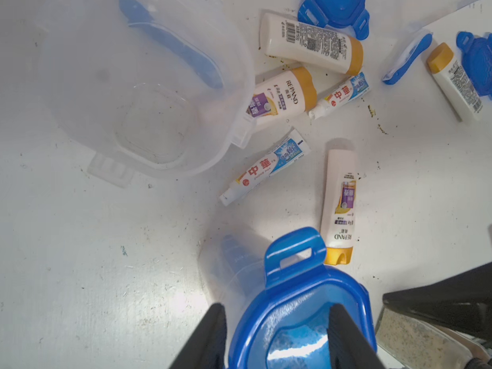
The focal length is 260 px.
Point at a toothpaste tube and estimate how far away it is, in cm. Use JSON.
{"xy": [290, 148], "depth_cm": 28.6}
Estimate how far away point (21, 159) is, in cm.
20.3
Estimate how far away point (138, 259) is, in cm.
23.5
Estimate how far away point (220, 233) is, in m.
0.264
